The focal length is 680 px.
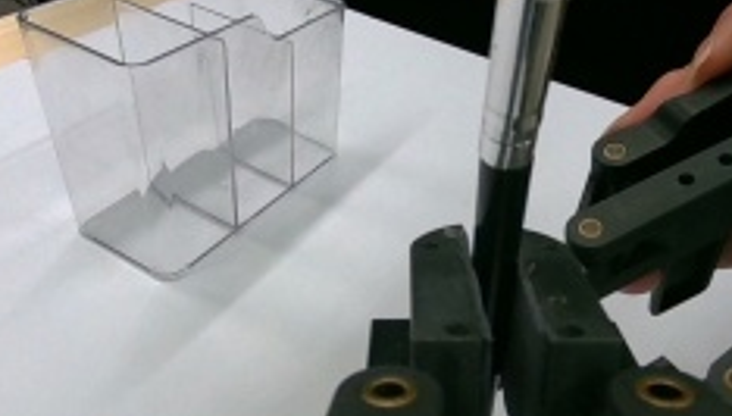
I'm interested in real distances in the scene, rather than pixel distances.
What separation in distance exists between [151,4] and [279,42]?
0.188ft

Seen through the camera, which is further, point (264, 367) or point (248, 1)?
point (248, 1)

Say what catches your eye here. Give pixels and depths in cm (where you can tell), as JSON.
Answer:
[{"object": "slim brush", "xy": [514, 111], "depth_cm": 7.8}, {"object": "clear plastic organiser", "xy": [189, 98]}]

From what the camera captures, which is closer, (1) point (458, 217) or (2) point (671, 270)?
(2) point (671, 270)

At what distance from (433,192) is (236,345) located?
137 millimetres

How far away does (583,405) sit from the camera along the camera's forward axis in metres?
0.071

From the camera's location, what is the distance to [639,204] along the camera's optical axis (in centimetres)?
13.3

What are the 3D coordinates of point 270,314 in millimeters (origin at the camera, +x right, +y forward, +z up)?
(-39, 287, -45)

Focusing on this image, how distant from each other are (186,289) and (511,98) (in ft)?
0.796

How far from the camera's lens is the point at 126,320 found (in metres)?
0.281

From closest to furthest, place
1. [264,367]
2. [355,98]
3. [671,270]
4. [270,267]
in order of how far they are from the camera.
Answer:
[671,270] → [264,367] → [270,267] → [355,98]

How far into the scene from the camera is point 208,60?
261 millimetres

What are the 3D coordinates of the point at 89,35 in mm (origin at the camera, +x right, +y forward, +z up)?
(-108, 281, 67)

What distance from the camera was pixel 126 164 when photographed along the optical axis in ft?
0.876

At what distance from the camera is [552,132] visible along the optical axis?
15.96 inches

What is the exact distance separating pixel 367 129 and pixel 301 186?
2.57 inches

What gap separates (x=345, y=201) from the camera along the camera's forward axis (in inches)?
13.66

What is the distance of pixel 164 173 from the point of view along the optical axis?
0.884ft
